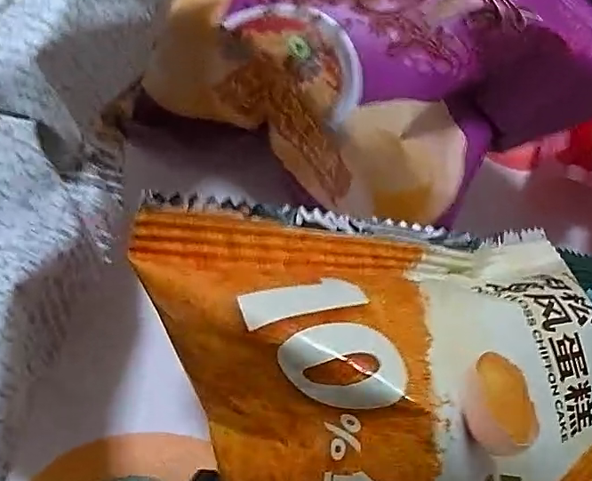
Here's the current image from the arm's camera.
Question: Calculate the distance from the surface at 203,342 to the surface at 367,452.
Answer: roughly 0.029 m

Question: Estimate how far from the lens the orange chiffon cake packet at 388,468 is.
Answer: roughly 0.073 m

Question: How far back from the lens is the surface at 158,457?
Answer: roughly 0.128 m

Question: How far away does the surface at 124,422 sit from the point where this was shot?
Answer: roughly 0.131 m

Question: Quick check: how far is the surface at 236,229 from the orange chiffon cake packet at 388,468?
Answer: roughly 0.041 m

